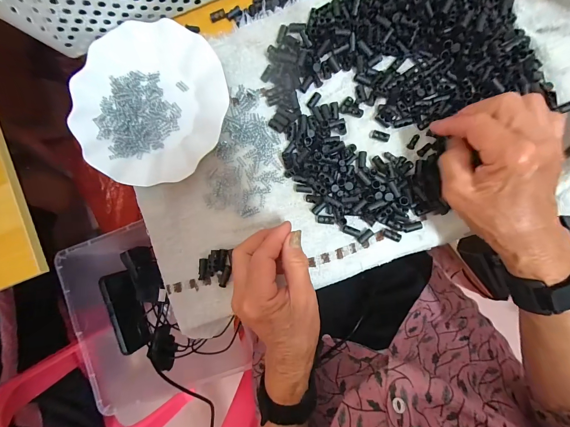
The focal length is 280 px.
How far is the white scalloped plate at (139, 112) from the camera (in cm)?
32.1
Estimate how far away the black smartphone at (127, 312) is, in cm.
58.3
